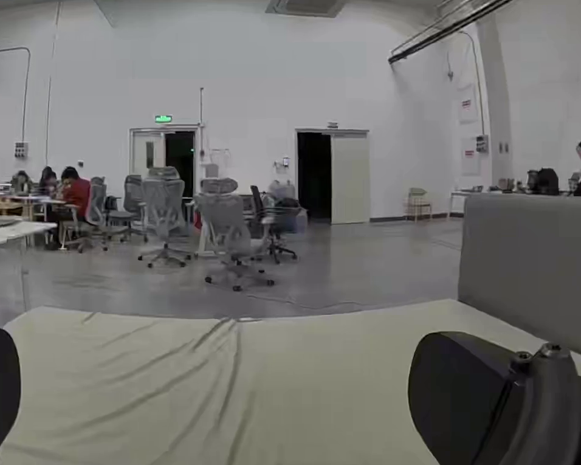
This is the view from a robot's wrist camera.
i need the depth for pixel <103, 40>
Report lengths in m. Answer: 5.382 metres.
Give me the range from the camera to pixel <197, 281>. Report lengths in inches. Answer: 134.0 inches.
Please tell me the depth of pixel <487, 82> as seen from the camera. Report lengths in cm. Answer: 605.5 centimetres.
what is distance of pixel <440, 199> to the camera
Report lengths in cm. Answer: 765.2 centimetres.
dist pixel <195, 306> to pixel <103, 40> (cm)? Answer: 584.5 centimetres.
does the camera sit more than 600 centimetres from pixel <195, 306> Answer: Nope.
